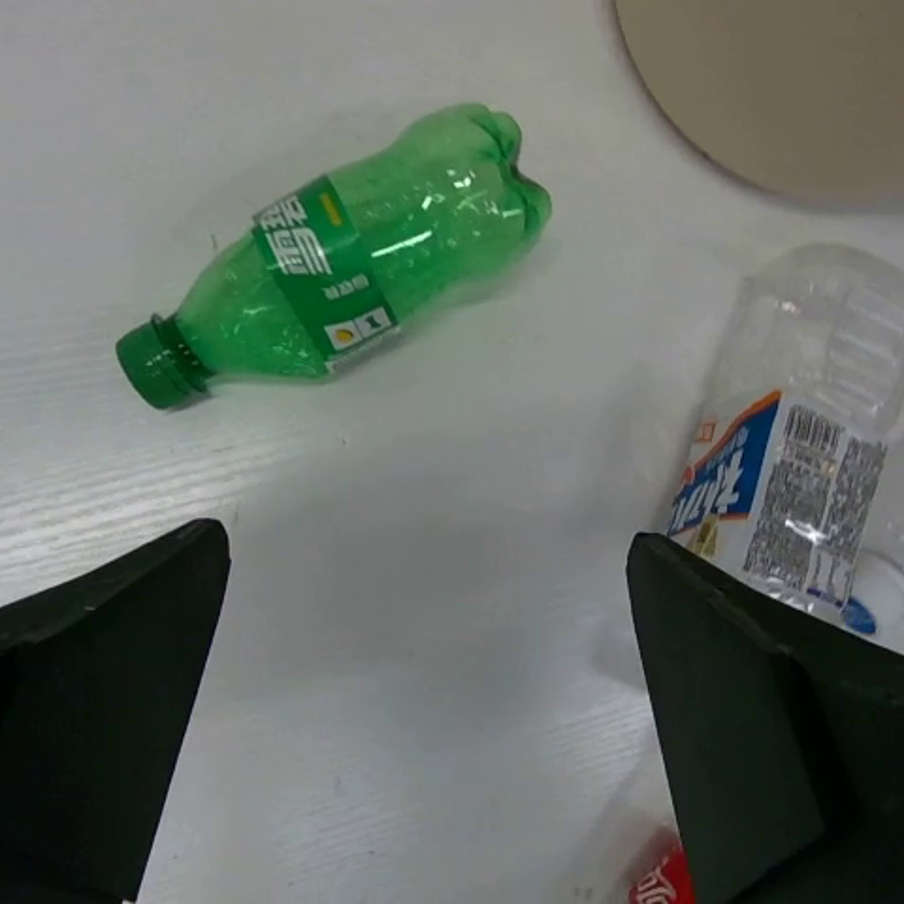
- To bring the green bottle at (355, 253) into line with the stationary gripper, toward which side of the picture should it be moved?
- Right
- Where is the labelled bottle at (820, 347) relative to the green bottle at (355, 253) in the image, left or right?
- Right
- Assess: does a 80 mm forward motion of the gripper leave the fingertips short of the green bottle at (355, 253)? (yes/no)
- Yes
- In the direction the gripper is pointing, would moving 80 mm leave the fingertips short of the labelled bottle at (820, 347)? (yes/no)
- Yes
